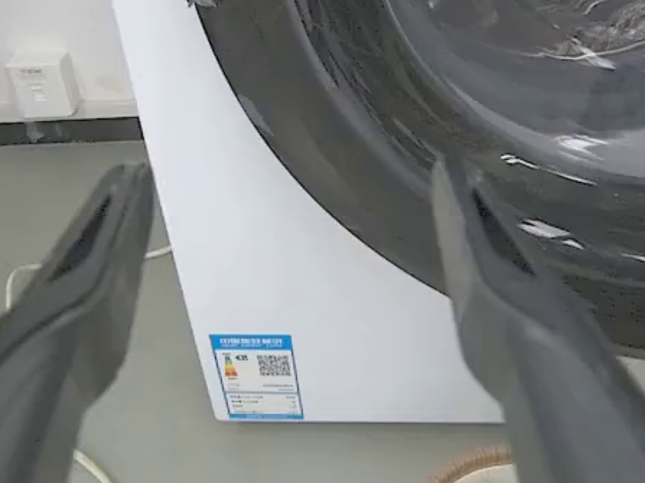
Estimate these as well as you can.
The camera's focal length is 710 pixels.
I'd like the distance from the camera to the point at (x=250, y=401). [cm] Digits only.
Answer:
63.9
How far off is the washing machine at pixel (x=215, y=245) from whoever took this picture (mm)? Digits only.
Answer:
523
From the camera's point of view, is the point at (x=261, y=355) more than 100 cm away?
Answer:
No.
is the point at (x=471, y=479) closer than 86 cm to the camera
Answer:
Yes.
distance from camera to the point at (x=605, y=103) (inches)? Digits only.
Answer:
17.8
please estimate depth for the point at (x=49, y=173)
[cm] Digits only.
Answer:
108.8
